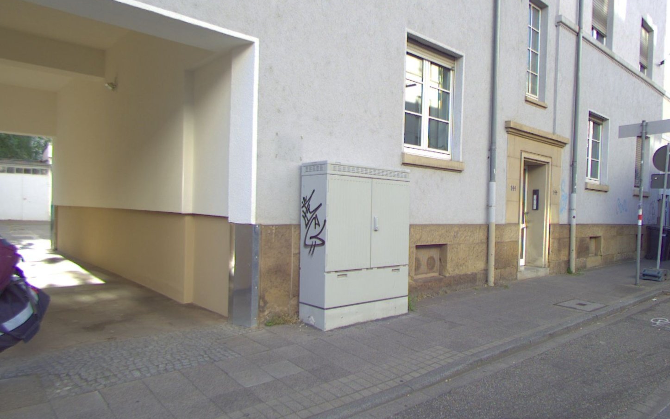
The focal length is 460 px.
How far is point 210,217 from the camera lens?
613 centimetres

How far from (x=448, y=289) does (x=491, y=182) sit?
6.95ft

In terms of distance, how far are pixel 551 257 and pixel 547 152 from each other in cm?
222

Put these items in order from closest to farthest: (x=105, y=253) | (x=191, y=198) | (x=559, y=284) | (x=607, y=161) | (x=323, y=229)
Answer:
1. (x=323, y=229)
2. (x=191, y=198)
3. (x=559, y=284)
4. (x=105, y=253)
5. (x=607, y=161)

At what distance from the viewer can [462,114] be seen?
7.64 metres

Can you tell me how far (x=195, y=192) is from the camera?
6329mm

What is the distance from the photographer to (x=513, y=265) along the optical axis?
8.76 m

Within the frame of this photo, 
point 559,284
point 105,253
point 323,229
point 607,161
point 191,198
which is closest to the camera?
point 323,229

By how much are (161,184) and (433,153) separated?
4219 mm

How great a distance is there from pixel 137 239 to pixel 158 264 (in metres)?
1.01

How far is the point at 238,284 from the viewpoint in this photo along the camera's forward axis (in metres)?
5.24

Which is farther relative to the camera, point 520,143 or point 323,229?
point 520,143

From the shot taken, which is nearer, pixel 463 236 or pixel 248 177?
pixel 248 177

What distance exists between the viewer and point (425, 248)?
7284mm

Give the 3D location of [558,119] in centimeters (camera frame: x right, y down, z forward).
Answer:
(497, -193, 993)

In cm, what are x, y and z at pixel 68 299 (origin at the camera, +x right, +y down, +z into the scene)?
(-358, 117, 643)

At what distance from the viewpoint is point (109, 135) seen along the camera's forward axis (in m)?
9.08

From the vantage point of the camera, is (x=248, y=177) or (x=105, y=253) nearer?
(x=248, y=177)

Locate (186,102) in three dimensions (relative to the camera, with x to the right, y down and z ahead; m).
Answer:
(-1.99, -1.39, 6.36)

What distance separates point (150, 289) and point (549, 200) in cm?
802

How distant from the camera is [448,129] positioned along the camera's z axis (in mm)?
7789

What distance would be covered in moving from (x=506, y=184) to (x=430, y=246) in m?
2.34

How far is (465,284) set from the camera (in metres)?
7.72
